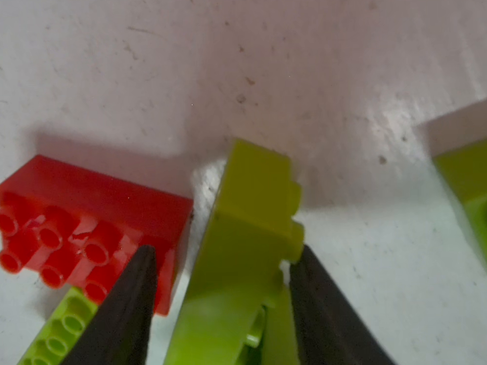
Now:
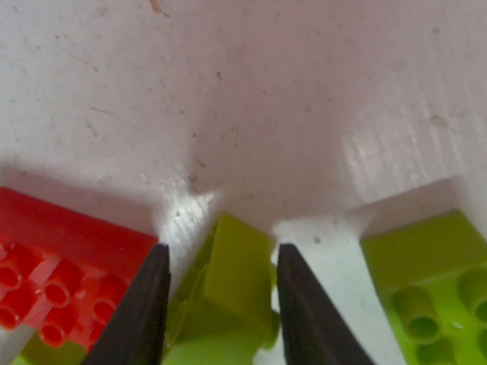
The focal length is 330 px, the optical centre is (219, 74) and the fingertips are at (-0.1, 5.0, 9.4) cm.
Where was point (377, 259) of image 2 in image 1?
[457, 172]
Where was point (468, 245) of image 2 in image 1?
out of view
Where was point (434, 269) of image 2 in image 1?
out of view
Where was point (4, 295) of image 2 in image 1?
[48, 256]
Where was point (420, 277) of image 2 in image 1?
out of view
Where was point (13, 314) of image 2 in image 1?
[58, 274]
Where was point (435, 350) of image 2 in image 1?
out of view
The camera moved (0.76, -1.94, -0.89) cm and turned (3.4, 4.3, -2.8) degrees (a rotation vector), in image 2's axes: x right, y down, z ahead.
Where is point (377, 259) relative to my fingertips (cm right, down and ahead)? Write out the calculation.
In image 1: (457, 172)
Lens distortion: small, but non-square pixels can throw off triangulation
Depth by eye ≈ 9.8 cm
Right of the camera ≈ 4.7 cm
Down from the camera ≈ 5.1 cm
From the fingertips = (right, down, depth) - fingertips = (4.7, 5.1, 9.8) - (-0.1, 5.0, 9.4) = (4.8, 0.1, 0.4) cm
Between the fingers? maybe
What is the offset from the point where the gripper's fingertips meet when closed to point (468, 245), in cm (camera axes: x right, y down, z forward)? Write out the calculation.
In image 1: out of view, so can't triangulate
Depth by eye ≈ 8.8 cm
Right of the camera ≈ 6.7 cm
Down from the camera ≈ 4.3 cm
From the fingertips = (right, down, depth) - fingertips = (6.7, 4.3, 8.8) - (-0.1, 5.0, 9.4) = (6.8, -0.7, -0.6) cm
Between the fingers? no
